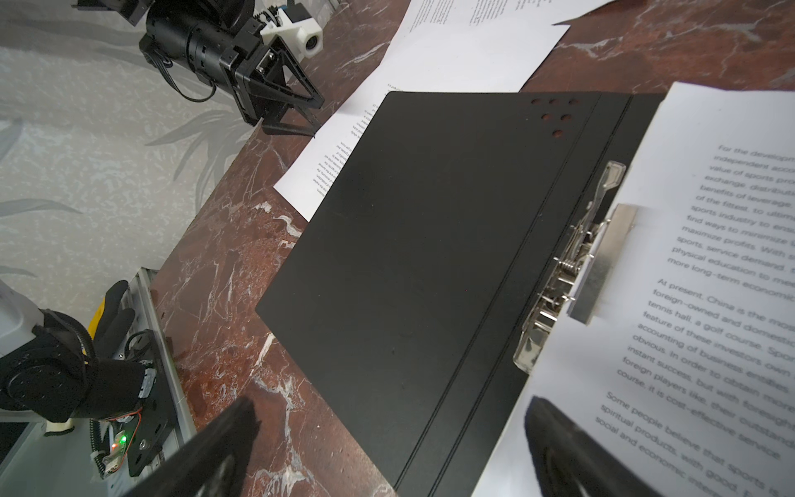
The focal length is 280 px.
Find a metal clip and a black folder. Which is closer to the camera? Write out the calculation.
Metal clip: pixel (536, 326), depth: about 17.4 cm
Black folder: pixel (401, 295), depth: about 23.4 cm
Compare the depths: 17.4 < 23.4
Answer: metal clip
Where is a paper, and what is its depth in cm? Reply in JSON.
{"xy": [672, 380], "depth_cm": 13.5}
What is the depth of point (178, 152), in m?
0.58
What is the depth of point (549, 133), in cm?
22.5
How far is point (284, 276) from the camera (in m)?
0.33
